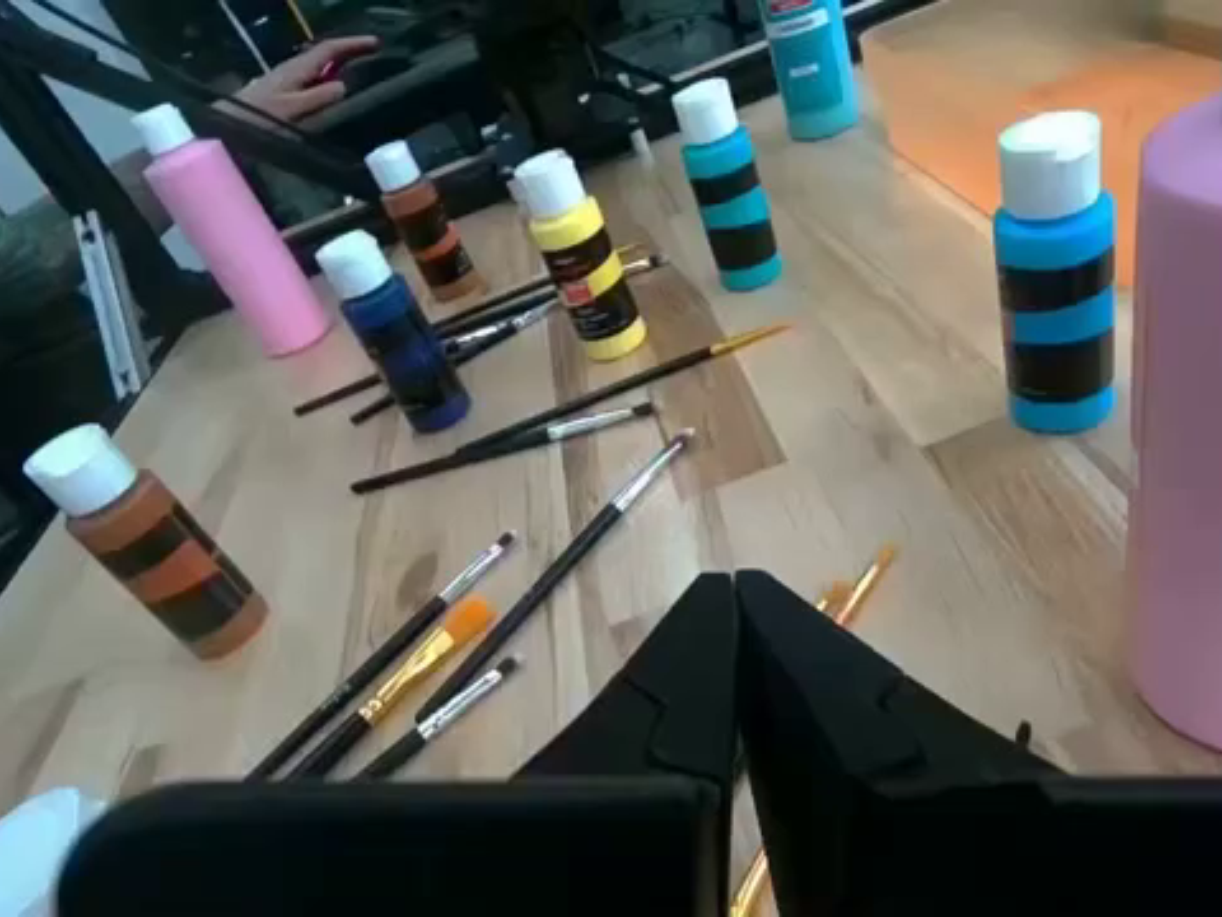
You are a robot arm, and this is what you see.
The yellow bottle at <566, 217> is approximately 3 cm in width.
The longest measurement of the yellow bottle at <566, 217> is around 10 cm.
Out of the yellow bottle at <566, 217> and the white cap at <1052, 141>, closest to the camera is the white cap.
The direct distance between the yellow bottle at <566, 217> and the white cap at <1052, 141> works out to 21 cm.
